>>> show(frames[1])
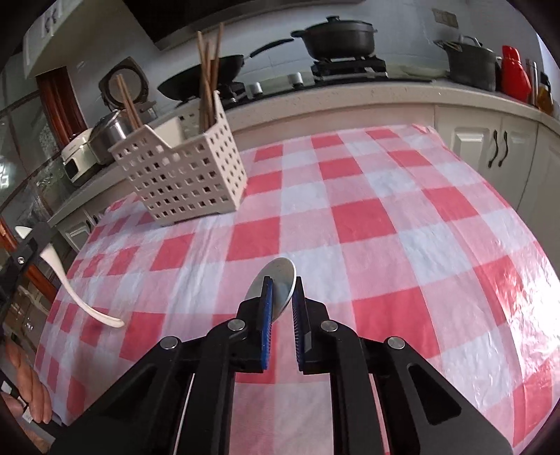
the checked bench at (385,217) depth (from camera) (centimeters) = 20
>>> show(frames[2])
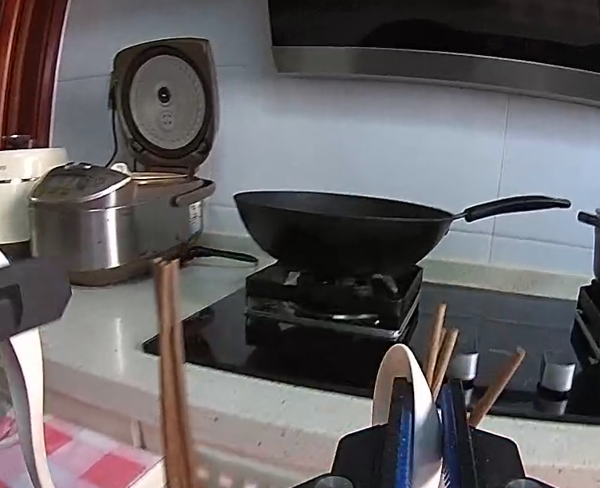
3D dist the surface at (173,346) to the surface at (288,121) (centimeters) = 79
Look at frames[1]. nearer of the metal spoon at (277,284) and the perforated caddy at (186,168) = metal spoon
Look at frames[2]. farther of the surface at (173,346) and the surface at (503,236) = surface at (503,236)
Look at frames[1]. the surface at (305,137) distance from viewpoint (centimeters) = 42
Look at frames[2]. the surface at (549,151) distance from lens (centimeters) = 82
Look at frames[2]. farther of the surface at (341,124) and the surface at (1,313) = surface at (341,124)
